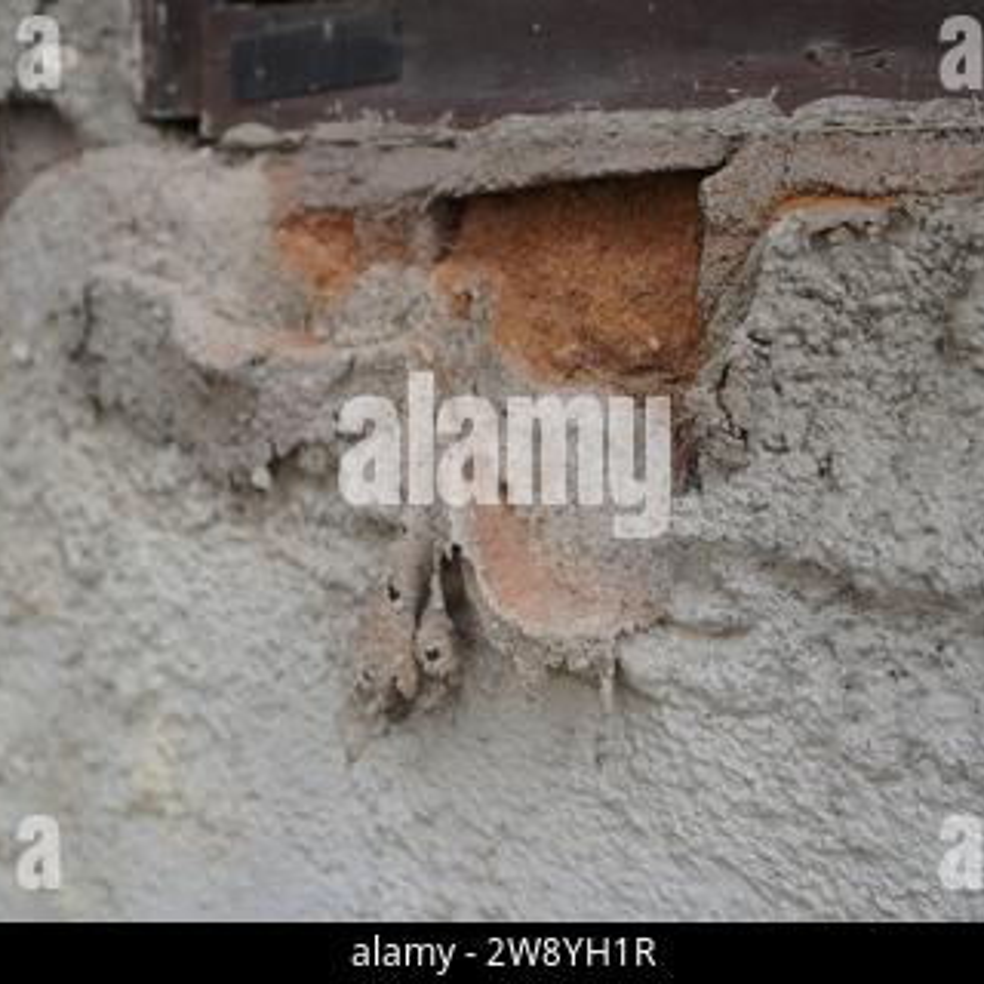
The estimated width of the exposed brick at 588,278 is 12cm.
In camera coordinates, the exposed brick at 588,278 has a depth of 106cm.
